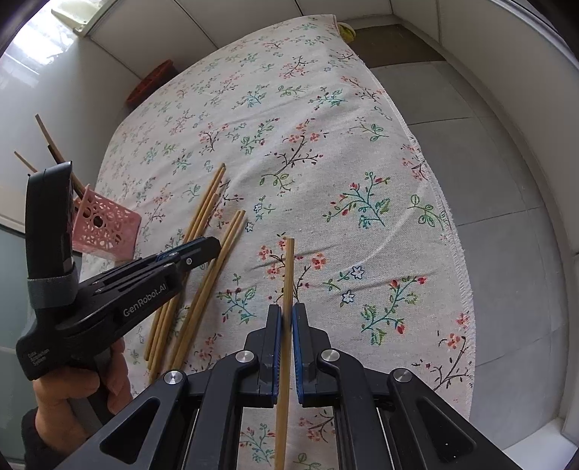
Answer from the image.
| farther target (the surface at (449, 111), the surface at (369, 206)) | surface at (449, 111) |
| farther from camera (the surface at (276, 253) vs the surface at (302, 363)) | surface at (276, 253) |
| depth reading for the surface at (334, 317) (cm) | 15 |
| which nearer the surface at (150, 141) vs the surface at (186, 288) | surface at (186, 288) |
